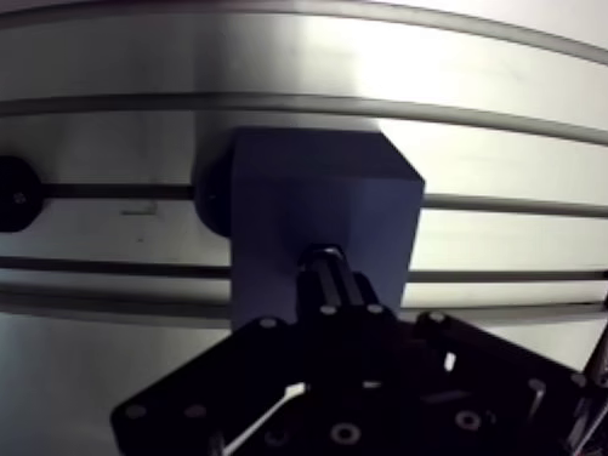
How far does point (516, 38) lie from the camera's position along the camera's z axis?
225 mm

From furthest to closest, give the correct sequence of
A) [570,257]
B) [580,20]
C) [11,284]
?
[570,257], [11,284], [580,20]

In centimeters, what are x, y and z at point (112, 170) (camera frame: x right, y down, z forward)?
(-10.2, -3.1, 23.3)

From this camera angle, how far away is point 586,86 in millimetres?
232

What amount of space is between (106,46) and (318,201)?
5.22 inches

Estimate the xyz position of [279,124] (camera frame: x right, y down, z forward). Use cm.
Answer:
(-1.2, -5.2, 23.1)

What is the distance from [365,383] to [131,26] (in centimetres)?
19.2

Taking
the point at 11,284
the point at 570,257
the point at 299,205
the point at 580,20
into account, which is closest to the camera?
the point at 299,205

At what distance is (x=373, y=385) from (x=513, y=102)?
19.5cm

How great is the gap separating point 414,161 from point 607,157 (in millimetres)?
140

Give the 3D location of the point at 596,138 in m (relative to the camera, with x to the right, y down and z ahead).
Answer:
(0.191, -0.057, 0.255)

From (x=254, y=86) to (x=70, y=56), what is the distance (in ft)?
0.314

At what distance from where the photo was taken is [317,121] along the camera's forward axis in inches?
9.14

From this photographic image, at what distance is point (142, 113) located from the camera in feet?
0.726

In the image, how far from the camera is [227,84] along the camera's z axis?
219mm

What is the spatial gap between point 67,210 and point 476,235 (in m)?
0.242

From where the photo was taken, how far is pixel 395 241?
0.185 metres

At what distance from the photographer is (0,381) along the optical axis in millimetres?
287

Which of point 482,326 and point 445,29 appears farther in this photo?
point 482,326

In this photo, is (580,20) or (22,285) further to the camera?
(22,285)

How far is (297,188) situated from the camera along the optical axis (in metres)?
0.172

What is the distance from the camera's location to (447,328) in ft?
0.426
